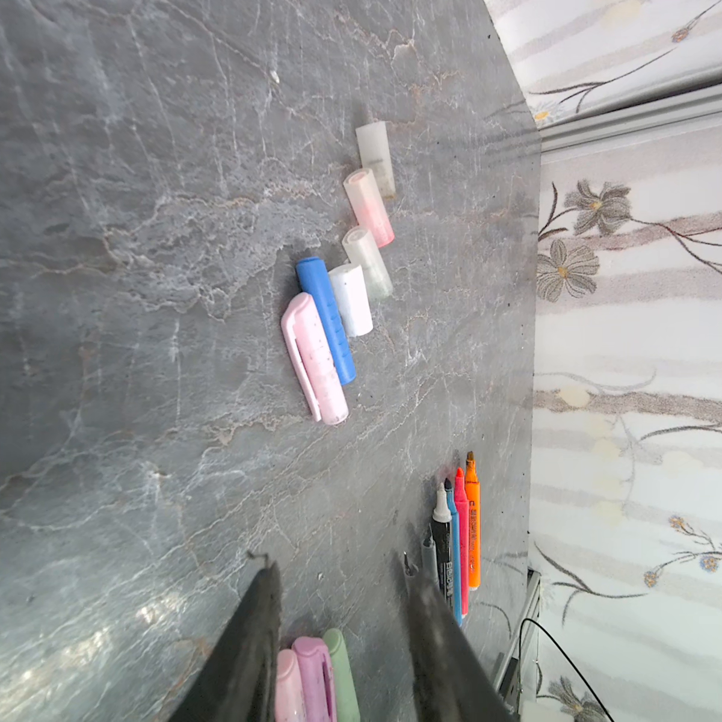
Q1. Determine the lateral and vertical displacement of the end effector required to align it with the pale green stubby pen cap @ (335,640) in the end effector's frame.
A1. Left 0.4 cm and down 11.7 cm

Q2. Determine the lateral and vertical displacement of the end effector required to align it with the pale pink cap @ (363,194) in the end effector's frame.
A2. Right 1.0 cm and up 6.5 cm

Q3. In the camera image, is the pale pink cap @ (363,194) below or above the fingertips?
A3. Above

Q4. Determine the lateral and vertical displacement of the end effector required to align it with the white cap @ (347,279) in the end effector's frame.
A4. Right 0.2 cm and up 3.4 cm

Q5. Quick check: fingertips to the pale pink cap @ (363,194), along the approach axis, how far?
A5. 15.0 cm

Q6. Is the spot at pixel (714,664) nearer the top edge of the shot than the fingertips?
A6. No

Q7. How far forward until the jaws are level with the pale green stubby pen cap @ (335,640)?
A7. 5.5 cm

